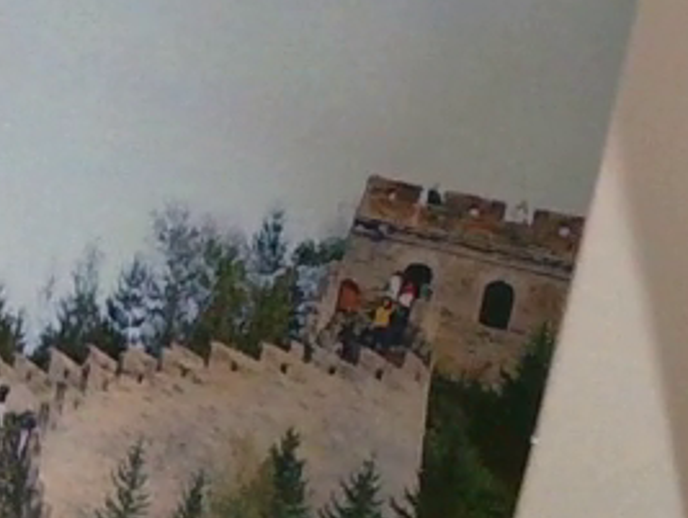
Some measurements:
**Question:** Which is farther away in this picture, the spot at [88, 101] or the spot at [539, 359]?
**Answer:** the spot at [88, 101]

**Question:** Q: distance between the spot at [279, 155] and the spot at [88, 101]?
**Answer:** 1.2 inches

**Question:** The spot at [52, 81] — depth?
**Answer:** 5.4 inches

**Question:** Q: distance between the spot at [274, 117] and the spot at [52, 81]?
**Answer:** 1.4 inches

